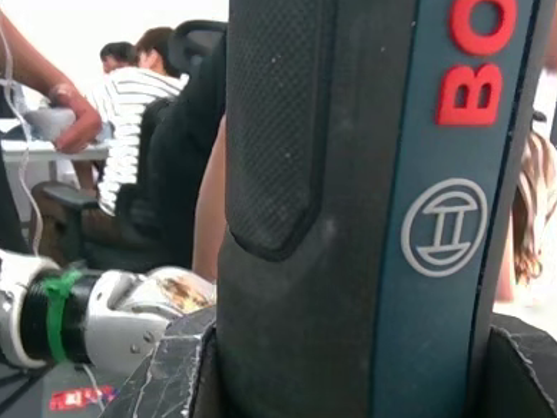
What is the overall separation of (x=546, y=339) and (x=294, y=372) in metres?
0.04

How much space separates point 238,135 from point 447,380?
1.58 inches

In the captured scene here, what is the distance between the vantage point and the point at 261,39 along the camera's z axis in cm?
6.3

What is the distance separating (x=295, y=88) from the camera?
0.06 m

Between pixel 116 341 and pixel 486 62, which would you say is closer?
pixel 486 62

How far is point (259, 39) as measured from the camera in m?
0.06

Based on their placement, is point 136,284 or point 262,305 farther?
point 136,284

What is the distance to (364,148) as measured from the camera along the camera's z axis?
0.06 metres

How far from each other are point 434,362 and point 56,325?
0.29 meters

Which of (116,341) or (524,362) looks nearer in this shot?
(524,362)

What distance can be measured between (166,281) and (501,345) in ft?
0.88

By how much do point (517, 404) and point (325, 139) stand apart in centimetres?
4.2

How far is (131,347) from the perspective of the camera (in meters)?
0.31

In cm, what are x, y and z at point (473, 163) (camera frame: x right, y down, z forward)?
(2.1, -0.5, 6.1)

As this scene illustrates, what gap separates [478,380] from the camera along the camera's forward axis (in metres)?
0.07

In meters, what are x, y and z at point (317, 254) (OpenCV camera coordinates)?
(0.004, 0.005, 0.062)

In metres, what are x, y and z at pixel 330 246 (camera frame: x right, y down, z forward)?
(0.006, 0.004, 0.061)

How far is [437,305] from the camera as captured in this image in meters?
0.06

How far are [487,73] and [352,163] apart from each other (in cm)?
1.7

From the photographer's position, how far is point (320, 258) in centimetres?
6.2

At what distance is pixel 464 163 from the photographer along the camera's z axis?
0.199 feet
